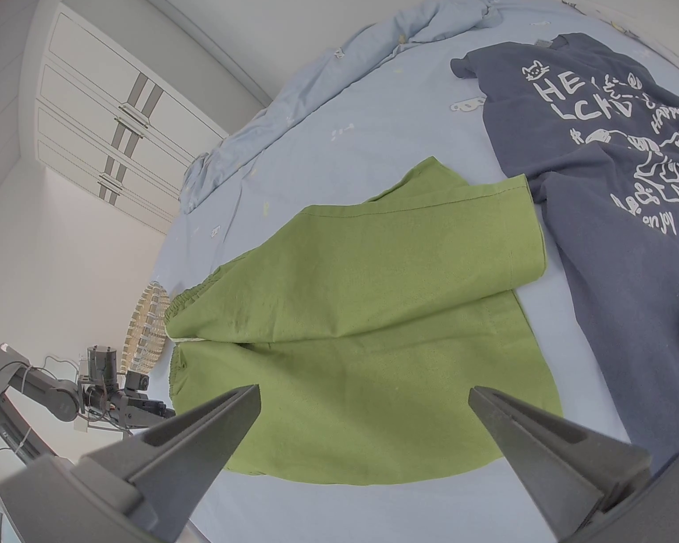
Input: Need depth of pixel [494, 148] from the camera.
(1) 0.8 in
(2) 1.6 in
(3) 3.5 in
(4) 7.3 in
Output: (4)
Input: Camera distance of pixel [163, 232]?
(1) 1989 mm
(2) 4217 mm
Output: (1)
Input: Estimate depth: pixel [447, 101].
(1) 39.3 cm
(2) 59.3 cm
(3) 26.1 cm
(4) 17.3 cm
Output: (3)
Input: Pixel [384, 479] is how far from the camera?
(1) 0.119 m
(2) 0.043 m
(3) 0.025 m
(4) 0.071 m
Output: (1)
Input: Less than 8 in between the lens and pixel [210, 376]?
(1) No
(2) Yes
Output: (1)
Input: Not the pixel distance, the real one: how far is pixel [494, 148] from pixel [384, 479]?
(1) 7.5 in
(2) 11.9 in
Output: (2)
